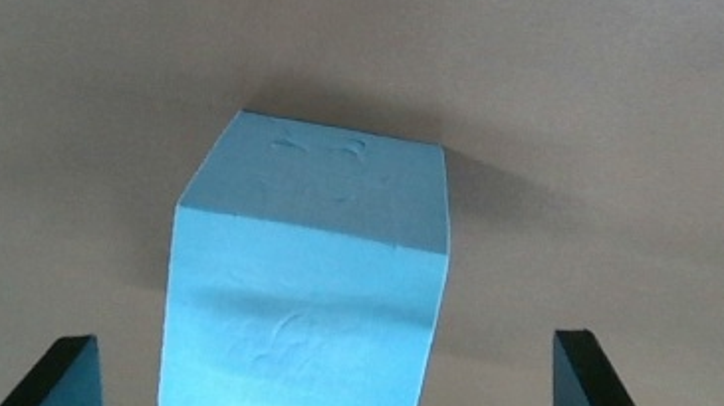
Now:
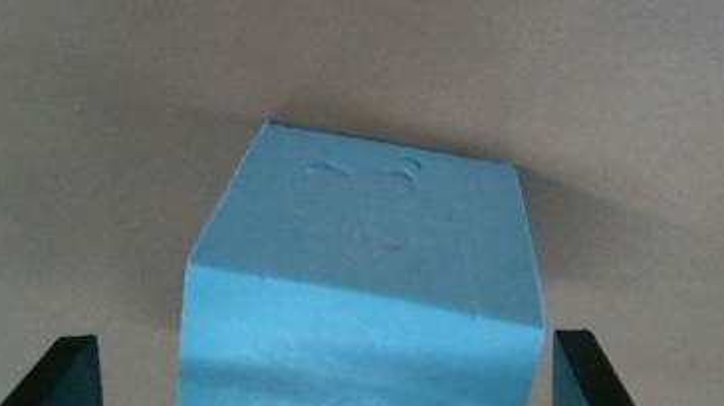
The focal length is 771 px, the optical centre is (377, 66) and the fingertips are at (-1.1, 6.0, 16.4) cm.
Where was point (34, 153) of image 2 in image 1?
[45, 135]
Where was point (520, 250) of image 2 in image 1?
[438, 204]
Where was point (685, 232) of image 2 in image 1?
[581, 203]
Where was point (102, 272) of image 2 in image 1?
[102, 238]
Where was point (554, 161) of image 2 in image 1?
[474, 143]
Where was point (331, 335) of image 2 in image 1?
[288, 264]
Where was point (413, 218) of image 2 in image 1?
[355, 181]
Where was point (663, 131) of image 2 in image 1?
[560, 118]
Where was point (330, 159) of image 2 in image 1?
[290, 138]
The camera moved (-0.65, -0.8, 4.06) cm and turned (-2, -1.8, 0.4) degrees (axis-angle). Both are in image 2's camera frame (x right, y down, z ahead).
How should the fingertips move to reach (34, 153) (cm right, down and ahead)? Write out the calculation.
Same point in image 1: (45, 135)
Lens distortion: small
Without the rotation = (45, 135) rotated by (2, 1.8, -0.4) degrees = (75, 109)
Shift in y = 109 - 153 = -44 px
Pixels from centre = 109 - 66 = 43 px
Depth = (focal length × move down - pixels from centre × move ahead) / shift = (771 × (-0.8) - 43 × 4.06) / (-44) = (-616.8 - 174.58) / (-44) = -791.38 / (-44) = 18.0 cm
Right of the camera = (x - centre x) × depth / focal length = (34 - 377) × 18.0 / 771 = -8.0 cm
Down from the camera = (y - centre y) × depth / focal length = (153 - 66) × 18.0 / 771 = 2.0 cm
From the fingertips = (right, down, depth) - fingertips = (-8.0, 2.0, 18.0) - (-1.1, 6.0, 16.4) = (-6.9, -4.0, 1.6) cm
Between the fingers? no
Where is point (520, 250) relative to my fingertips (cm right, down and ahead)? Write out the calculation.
Same point in image 1: (438, 204)
Lens distortion: small
Without the rotation = (438, 204) rotated by (2, 1.8, -0.4) degrees = (463, 176)
Shift in y = 176 - 250 = -74 px
Pixels from centre = 176 - 66 = 110 px
Depth = (focal length × move down - pixels from centre × move ahead) / shift = (771 × (-0.8) - 110 × 4.06) / (-74) = (-616.8 - 446.6) / (-74) = -1063.4 / (-74) = 14.4 cm
Right of the camera = (x - centre x) × depth / focal length = (520 - 377) × 14.4 / 771 = 2.7 cm
Down from the camera = (y - centre y) × depth / focal length = (250 - 66) × 14.4 / 771 = 3.4 cm
From the fingertips = (right, down, depth) - fingertips = (2.7, 3.4, 14.4) - (-1.1, 6.0, 16.4) = (3.8, -2.6, -2.0) cm
Between the fingers? no
